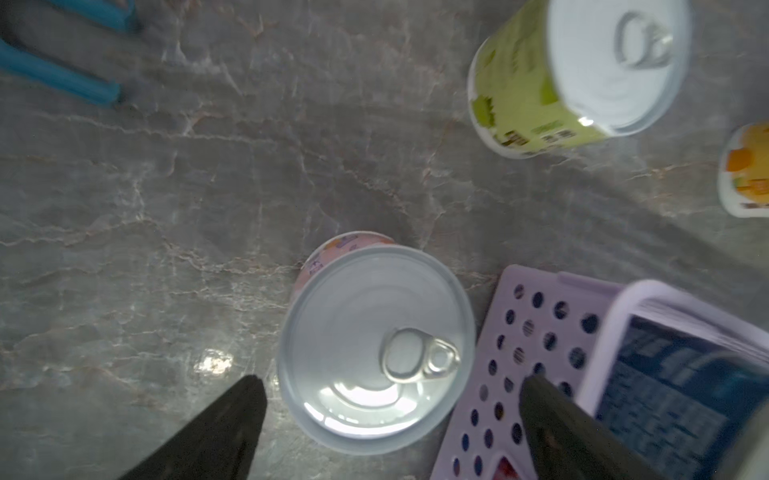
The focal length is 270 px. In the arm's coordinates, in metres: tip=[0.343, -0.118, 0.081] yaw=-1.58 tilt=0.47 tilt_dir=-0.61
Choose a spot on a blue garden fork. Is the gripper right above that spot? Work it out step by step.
Blue garden fork: at (100, 92)
Where the gripper would land: (381, 374)
Error right in the picture ≈ -0.113 m
Error up in the picture ≈ 0.109 m
Picture right, in the arm's axes = (cos(yaw), sin(yaw)) = (cos(-1.58), sin(-1.58)) = (-0.009, -1.000)
Picture up, in the arm's axes = (-sin(yaw), cos(yaw)) = (1.000, -0.009)
Move = error right × picture right + error up × picture up = -0.113 × (-0.009, -1.000) + 0.109 × (1.000, -0.009) = (0.110, 0.112) m
Target = tip + move = (0.343, -0.118) + (0.110, 0.112) = (0.453, -0.006) m
Distance to move = √(0.110² + 0.112²) = 0.157 m
Lined up (within 0.02 m)? 0.157 ≥ 0.02, so no
